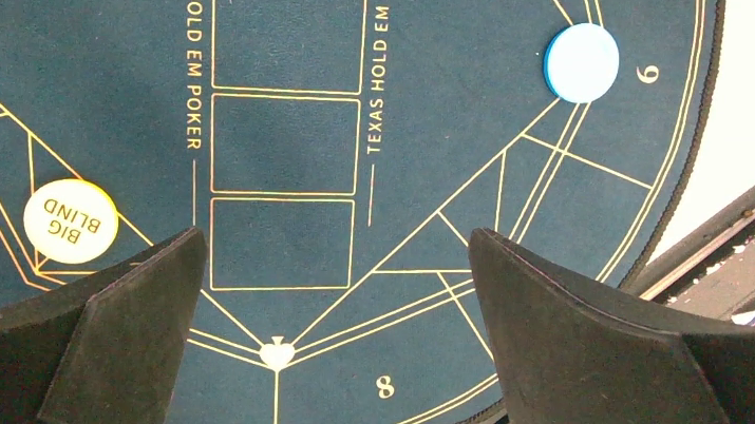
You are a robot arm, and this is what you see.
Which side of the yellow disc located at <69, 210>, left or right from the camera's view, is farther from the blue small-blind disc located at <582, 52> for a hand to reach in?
left
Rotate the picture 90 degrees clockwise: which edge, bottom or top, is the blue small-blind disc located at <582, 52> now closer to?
bottom
